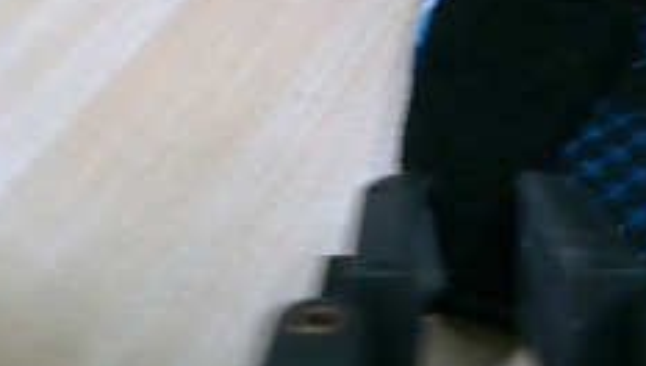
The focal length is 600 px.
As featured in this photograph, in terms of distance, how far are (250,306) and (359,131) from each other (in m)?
0.045

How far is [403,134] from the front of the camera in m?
0.110

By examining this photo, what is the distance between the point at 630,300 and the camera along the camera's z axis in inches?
2.61

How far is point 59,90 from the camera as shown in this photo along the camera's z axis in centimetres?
16.4

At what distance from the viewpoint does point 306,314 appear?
7.1 centimetres

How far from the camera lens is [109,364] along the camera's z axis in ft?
0.411

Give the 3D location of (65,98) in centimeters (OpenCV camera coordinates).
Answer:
(-6.3, -2.1, 16.3)

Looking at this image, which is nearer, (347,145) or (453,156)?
(453,156)

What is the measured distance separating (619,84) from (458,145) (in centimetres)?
4.5

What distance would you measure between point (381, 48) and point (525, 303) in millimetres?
84

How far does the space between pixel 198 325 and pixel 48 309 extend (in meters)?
0.033

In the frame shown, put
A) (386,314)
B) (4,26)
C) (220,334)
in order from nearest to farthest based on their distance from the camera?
(386,314)
(220,334)
(4,26)

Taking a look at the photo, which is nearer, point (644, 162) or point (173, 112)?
point (644, 162)

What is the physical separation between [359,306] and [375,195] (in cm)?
2.7

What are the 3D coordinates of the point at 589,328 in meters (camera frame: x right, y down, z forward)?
(0.031, 0.017, 0.067)

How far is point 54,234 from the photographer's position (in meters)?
0.143

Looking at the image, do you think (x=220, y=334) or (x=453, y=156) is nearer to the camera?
(x=453, y=156)

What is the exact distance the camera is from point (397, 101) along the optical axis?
14.1 centimetres

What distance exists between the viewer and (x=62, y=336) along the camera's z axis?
0.427 ft

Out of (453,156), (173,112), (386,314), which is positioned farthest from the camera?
(173,112)

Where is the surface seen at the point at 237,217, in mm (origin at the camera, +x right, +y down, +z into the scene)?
(-18, 7, 135)

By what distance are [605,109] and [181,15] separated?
0.113 m

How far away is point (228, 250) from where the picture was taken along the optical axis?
132mm
